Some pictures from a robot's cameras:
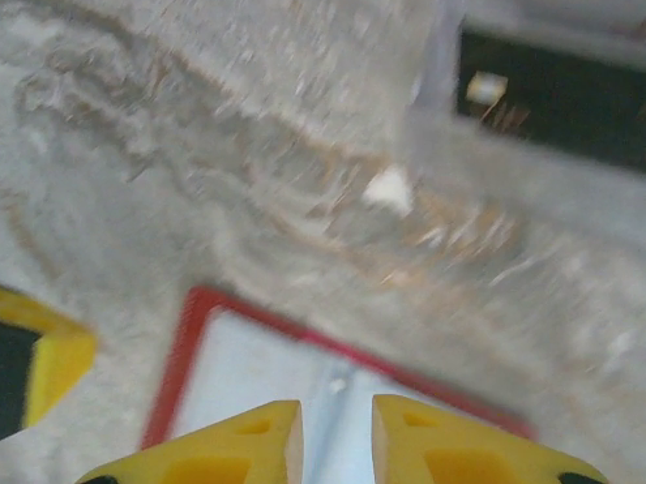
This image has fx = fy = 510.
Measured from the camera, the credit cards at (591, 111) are 0.161 m away.
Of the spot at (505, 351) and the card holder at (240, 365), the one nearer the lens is the spot at (505, 351).
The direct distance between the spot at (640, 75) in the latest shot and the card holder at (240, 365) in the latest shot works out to 0.188 m.
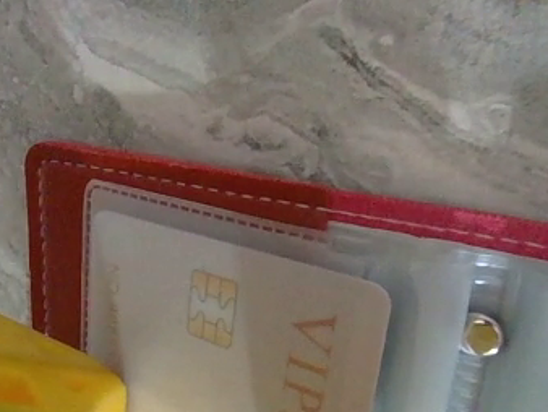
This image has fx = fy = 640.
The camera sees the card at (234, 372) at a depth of 0.100 m.
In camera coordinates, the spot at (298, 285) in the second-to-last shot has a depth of 0.228 m.
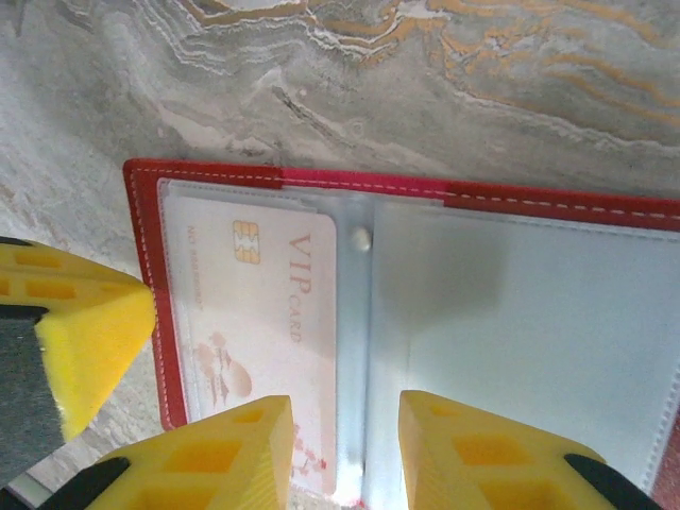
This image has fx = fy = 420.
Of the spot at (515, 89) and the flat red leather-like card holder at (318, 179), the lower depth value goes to the spot at (515, 89).
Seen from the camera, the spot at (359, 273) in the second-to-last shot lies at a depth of 0.091 m.
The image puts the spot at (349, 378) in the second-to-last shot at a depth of 0.091 m.
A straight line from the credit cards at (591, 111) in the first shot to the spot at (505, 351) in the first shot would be 0.094 m long.
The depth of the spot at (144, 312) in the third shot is 0.120 m.
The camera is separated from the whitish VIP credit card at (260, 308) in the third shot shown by 0.121 m.
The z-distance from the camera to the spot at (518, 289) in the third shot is 0.089 m.
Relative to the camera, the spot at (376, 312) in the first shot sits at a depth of 0.216 m.
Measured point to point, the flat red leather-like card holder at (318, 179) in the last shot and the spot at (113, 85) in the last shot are 0.080 m apart.
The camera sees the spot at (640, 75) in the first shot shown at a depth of 0.142 m.
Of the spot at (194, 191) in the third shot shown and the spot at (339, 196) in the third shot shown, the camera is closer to the spot at (339, 196) in the third shot shown.
